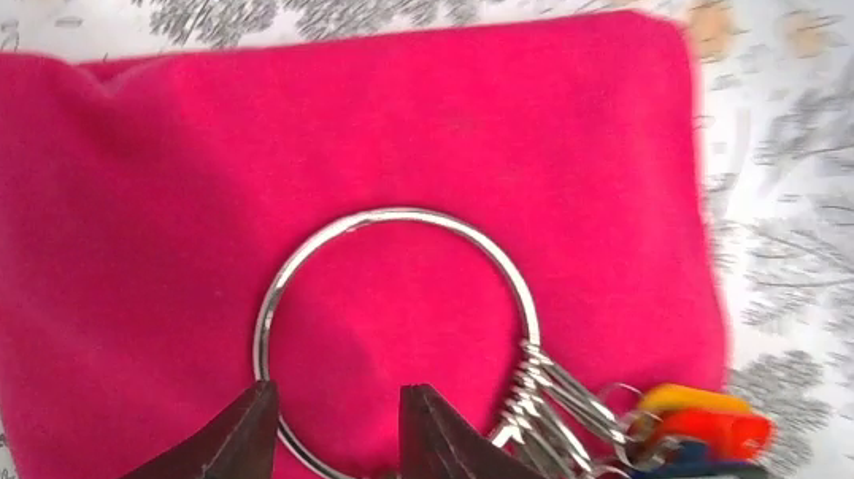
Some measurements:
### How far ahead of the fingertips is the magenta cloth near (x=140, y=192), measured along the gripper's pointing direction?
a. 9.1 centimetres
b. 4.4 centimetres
b

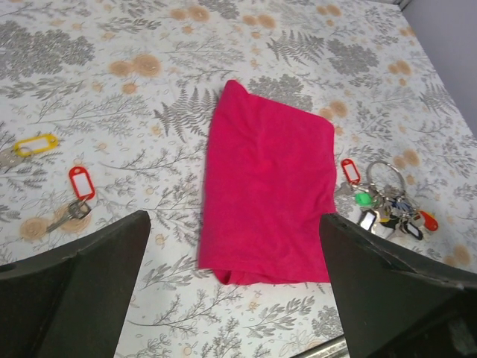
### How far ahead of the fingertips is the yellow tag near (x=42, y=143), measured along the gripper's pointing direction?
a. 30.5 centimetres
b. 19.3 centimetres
b

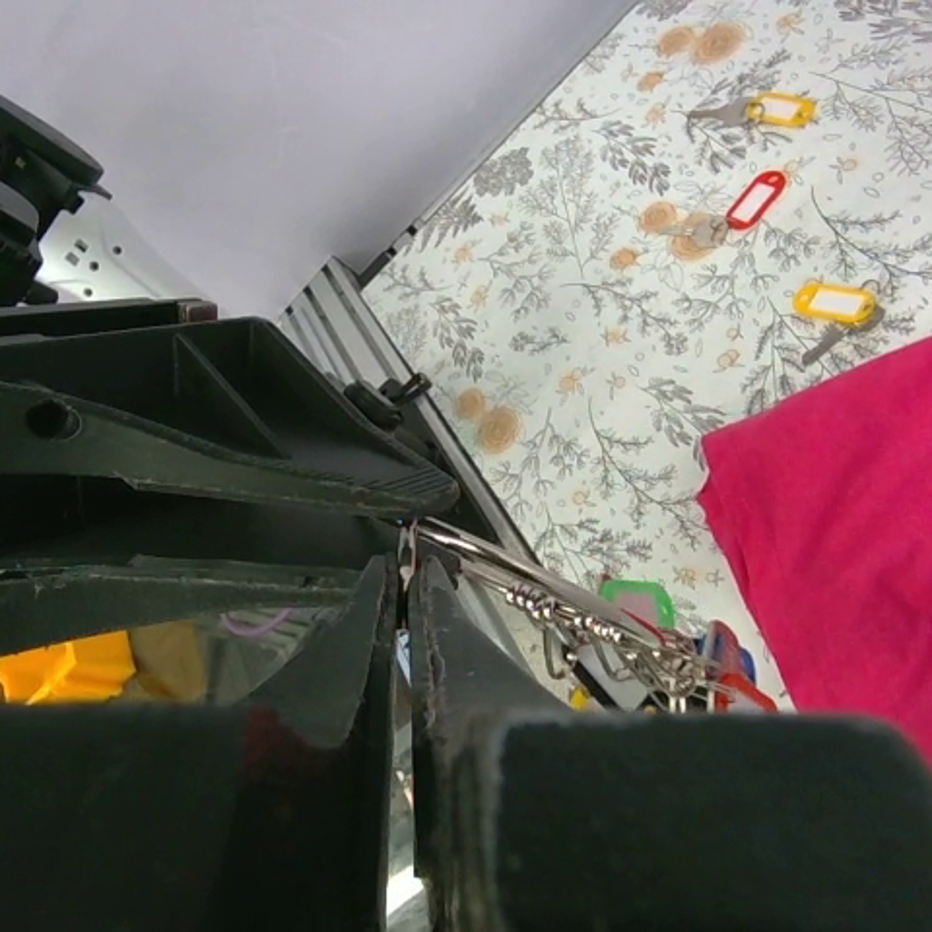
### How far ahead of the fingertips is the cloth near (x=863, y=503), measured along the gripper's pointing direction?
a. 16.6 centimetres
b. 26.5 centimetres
a

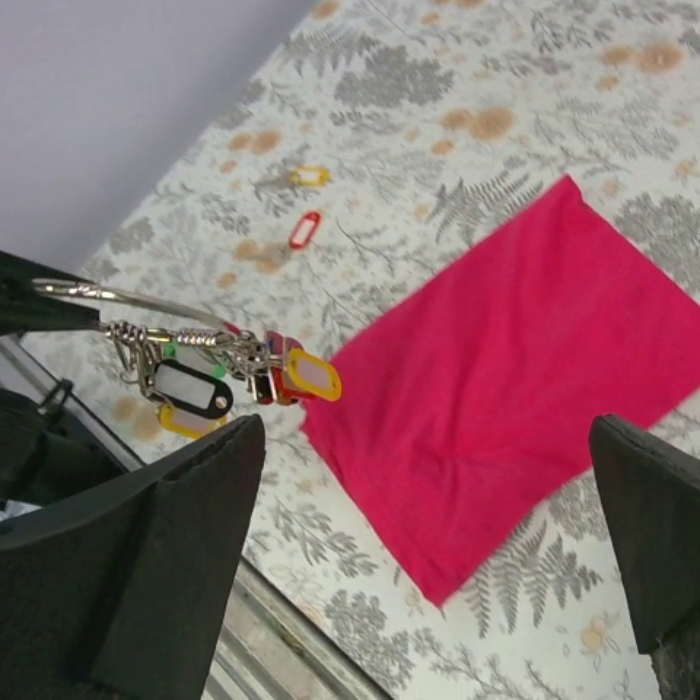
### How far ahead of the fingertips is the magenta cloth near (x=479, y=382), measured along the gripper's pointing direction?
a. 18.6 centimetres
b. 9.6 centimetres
a

